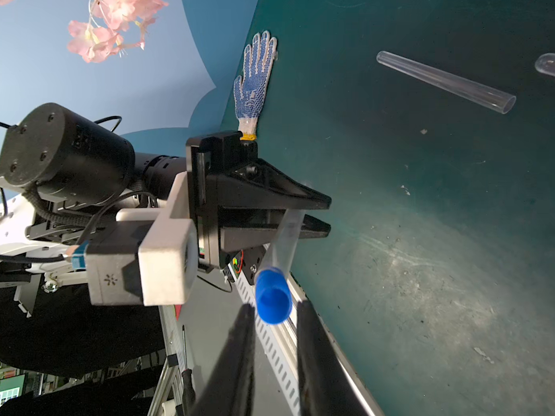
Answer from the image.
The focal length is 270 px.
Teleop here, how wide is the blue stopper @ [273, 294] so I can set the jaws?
1.4 cm
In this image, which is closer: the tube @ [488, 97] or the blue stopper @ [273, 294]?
the blue stopper
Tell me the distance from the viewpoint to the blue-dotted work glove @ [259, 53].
56.8 cm
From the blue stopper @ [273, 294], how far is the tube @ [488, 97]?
25.8 cm
